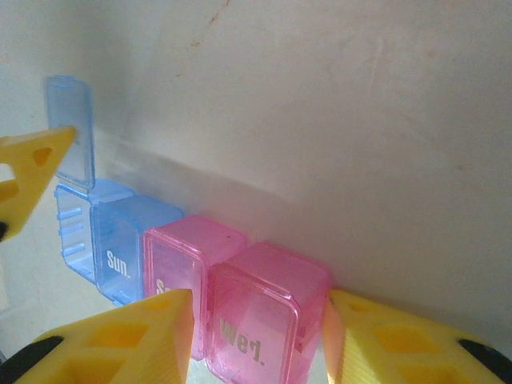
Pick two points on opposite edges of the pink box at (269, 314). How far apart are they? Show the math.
Real span ≈ 3.1 cm
Edge pixels: (208, 310), (322, 318)
Span in the image = sqrt((322 - 208)^2 + (318 - 310)^2) = 114 px
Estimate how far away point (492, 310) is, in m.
0.069
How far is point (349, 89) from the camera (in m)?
0.076
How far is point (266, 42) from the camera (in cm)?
8.5
